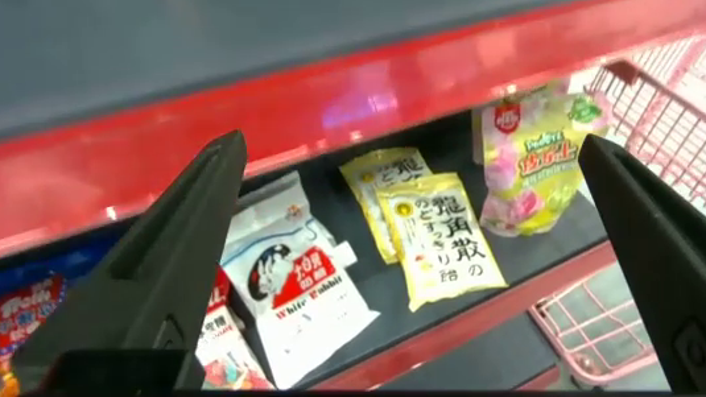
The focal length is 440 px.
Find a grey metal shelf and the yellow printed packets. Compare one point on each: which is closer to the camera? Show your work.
Grey metal shelf: at (358, 1), depth ~ 22.4 cm
Yellow printed packets: at (444, 245), depth ~ 58.0 cm
Compare the depths: 22.4 < 58.0
Closer: grey metal shelf
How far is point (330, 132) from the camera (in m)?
0.20
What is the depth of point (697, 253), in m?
0.09
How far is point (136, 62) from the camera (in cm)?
18.7
